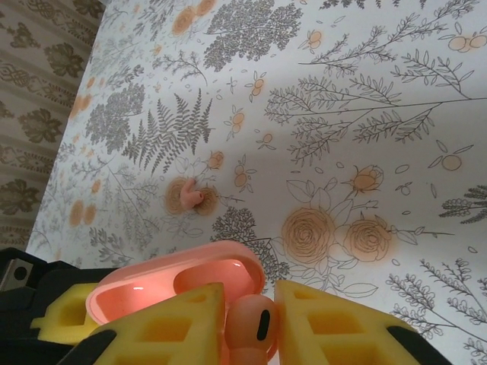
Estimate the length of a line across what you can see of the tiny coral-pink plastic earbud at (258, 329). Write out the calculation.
Real size: about 1.4 cm
Edge pixels: (225, 329), (276, 329)
Size in pixels = 276 - 225 = 51 px
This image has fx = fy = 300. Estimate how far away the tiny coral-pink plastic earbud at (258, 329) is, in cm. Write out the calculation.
Depth = focal length * real size / size in pixels = 300 * 1.4 / 51 = 8.2 cm
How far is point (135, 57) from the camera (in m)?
0.440
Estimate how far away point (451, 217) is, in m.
0.162
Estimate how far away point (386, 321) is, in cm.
6.5
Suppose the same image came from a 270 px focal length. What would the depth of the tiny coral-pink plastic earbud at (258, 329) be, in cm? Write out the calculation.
Depth = focal length * real size / size in pixels = 270 * 1.4 / 51 = 7.4 cm
